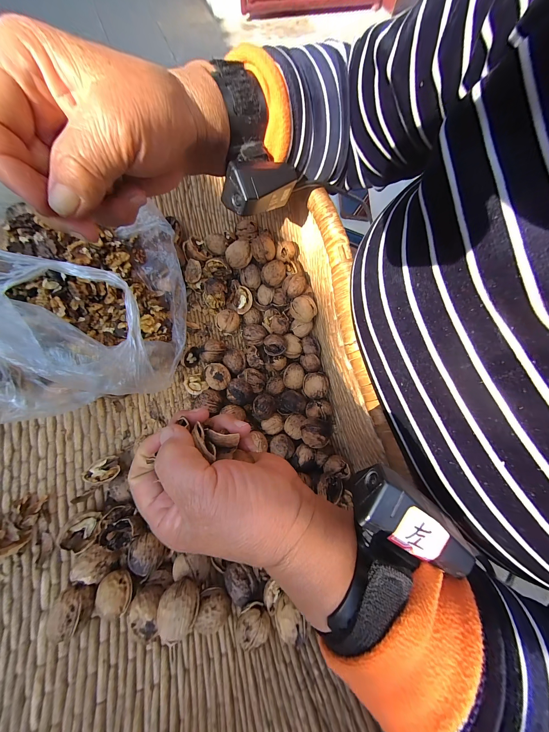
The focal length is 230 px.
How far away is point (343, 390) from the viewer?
251mm

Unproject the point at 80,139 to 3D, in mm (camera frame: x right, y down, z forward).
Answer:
(-98, -114, 118)

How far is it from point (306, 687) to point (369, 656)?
5.76 inches

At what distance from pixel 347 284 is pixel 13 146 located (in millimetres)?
240

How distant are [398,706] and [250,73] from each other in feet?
1.280

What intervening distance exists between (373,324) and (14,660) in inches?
15.98

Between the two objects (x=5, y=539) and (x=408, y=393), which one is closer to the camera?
(x=408, y=393)

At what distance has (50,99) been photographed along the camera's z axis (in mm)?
119

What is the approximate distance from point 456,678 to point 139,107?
317 mm

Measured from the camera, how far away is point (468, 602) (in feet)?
0.403

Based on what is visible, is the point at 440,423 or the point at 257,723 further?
the point at 257,723

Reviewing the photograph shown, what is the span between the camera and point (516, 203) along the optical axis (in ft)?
0.383

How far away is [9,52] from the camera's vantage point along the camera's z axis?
105 mm

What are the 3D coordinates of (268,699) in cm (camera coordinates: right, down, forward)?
(-0.5, 26.5, 18.5)

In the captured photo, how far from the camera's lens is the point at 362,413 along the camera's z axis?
231 mm

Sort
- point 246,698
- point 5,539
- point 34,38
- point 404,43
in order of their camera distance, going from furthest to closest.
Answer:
point 5,539
point 246,698
point 404,43
point 34,38

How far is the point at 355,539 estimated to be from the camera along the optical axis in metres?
0.138

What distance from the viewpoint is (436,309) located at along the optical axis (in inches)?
5.78

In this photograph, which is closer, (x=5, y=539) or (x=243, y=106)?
(x=243, y=106)

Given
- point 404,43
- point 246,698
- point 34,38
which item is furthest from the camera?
point 246,698

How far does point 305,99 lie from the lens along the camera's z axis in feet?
0.627

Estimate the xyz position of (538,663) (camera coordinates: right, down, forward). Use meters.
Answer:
(0.127, 0.143, 0.112)

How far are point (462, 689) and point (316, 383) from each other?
22.3 cm
